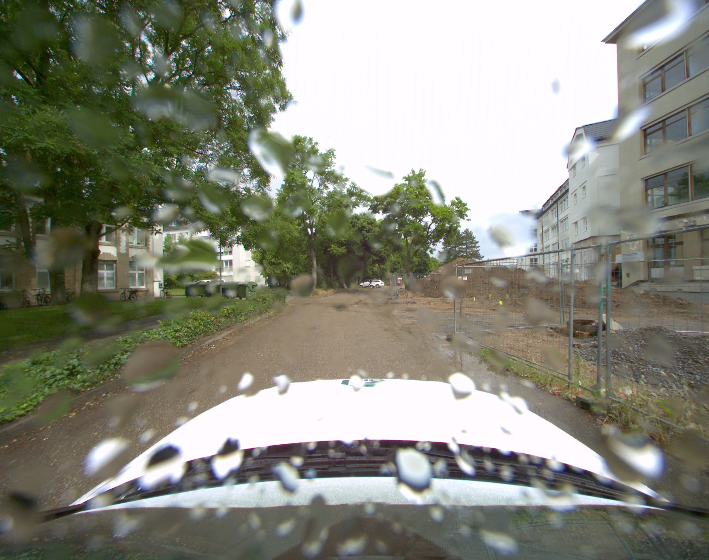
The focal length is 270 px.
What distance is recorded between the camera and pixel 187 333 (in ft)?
19.0

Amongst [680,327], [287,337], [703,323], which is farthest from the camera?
[703,323]

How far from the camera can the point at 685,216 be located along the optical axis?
58.3 feet

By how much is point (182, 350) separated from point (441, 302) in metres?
15.6

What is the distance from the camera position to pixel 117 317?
10.2 meters

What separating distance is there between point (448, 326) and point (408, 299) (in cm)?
1142

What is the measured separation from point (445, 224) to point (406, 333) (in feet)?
51.0

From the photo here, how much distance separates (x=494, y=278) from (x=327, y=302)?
1309cm

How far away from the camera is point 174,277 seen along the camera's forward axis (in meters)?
36.6

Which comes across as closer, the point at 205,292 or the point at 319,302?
the point at 319,302

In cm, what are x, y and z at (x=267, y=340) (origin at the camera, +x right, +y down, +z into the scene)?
(-249, 165, 720)

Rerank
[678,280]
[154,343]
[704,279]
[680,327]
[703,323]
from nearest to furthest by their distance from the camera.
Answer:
[154,343], [680,327], [703,323], [704,279], [678,280]

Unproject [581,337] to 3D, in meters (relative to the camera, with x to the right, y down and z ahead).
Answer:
(5.44, 1.42, 6.48)

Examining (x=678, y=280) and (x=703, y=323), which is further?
(x=678, y=280)

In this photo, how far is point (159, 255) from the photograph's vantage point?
24128 millimetres

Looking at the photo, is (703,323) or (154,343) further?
(703,323)

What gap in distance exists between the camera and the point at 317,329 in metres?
8.86

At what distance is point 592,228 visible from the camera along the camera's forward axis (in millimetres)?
31318

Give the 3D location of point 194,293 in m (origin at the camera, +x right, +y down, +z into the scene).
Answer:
(-14.08, 1.28, 22.59)

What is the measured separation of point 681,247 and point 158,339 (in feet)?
95.5

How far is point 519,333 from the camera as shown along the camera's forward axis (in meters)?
7.38

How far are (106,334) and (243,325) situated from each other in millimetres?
3427

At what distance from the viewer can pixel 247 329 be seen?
856cm
